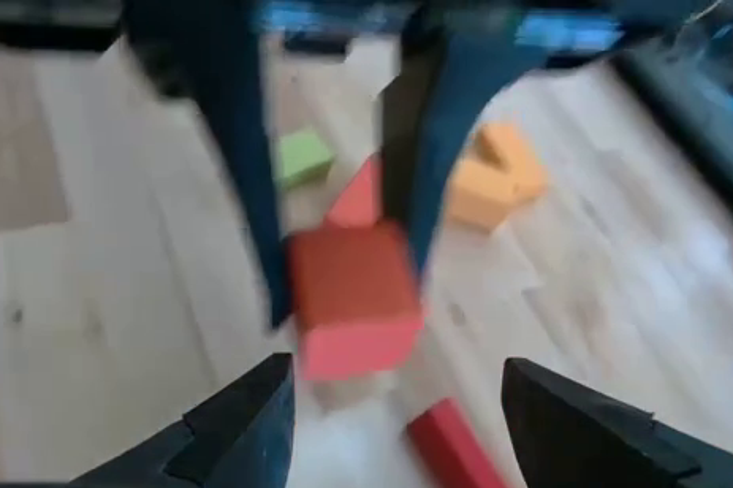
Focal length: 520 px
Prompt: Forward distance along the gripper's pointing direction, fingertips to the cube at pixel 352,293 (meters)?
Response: Something like 0.021 m.

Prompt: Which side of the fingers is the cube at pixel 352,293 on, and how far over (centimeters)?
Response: It comes to 1.2 cm left.

